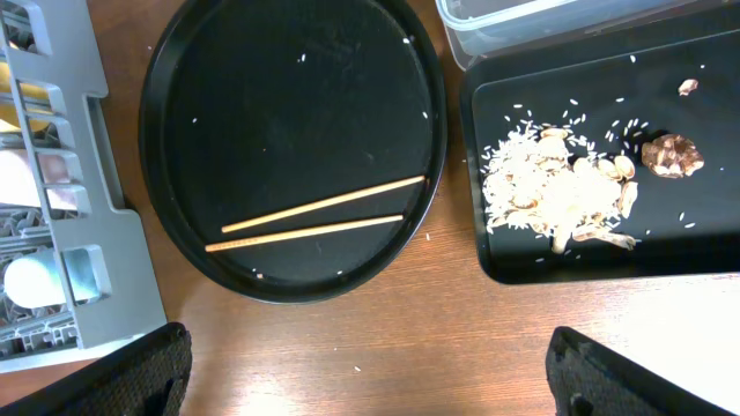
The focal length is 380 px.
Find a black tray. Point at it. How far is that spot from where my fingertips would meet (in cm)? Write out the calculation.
Where the fingertips would meet: pixel (366, 344), depth: about 9.5 cm
Black tray: pixel (584, 69), depth: about 31.7 cm
Ahead = object depth - fingertip depth = 31.7 - 9.5 = 22.2 cm
Right of the fingertips: about 18.5 cm
Down from the fingertips: about -15.2 cm
Distance = sqrt(ahead^2 + right^2 + down^2) = sqrt(22.2^2 + 18.5^2 + (-15.2)^2) = 32.7 cm
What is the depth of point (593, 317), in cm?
33.0
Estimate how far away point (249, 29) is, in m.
0.41
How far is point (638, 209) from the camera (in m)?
0.31
